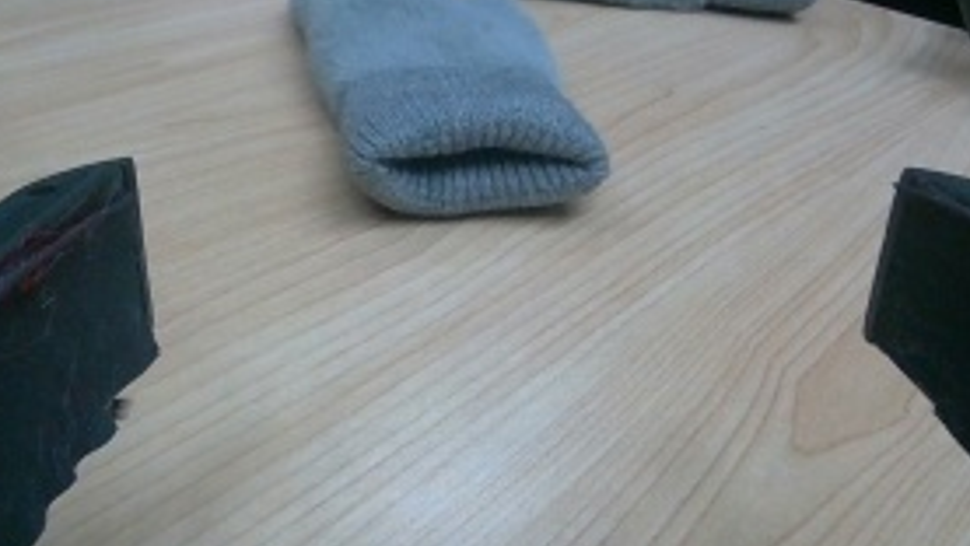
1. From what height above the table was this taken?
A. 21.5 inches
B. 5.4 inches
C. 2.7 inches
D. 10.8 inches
B
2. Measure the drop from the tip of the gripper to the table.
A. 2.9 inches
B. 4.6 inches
A
